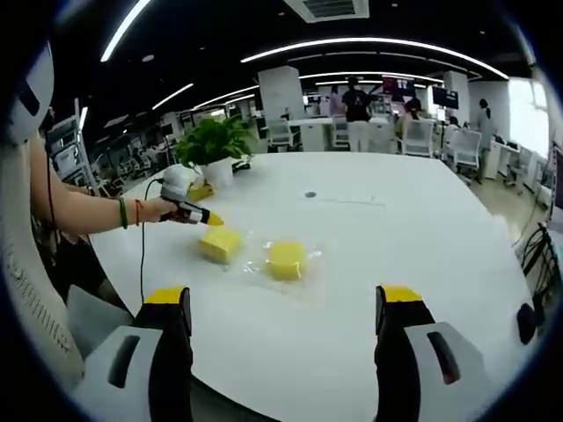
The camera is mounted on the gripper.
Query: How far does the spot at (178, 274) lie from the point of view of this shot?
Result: 0.386 m
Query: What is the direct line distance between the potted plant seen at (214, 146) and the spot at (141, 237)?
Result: 0.468 m
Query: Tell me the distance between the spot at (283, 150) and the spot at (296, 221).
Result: 3.276 m
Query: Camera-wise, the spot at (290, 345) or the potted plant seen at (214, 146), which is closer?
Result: the spot at (290, 345)
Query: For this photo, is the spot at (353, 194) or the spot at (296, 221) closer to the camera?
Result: the spot at (296, 221)
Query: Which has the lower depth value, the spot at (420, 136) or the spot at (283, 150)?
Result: the spot at (420, 136)
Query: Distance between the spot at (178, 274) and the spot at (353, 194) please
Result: 0.579 m
